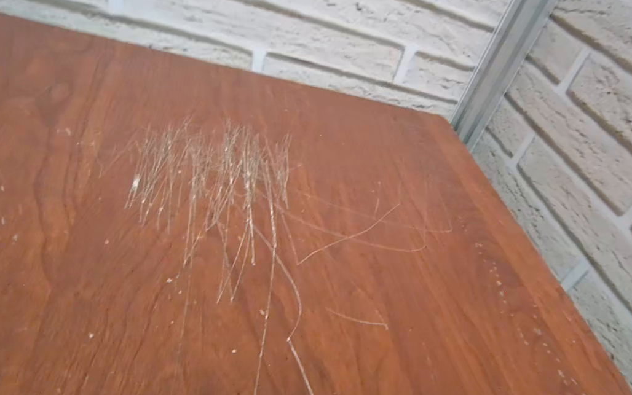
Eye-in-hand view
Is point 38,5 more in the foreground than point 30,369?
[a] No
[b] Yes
[a]

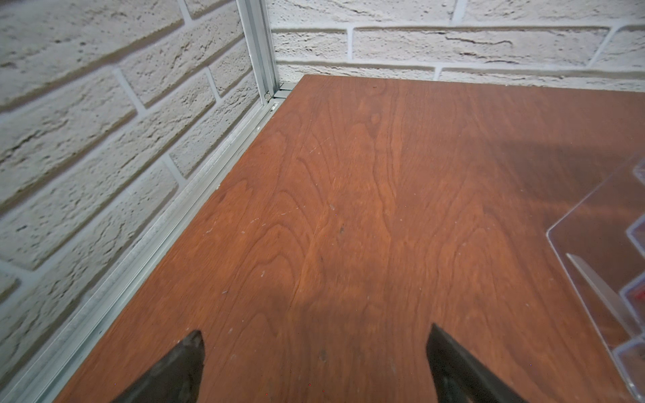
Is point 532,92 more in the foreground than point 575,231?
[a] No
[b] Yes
[a]

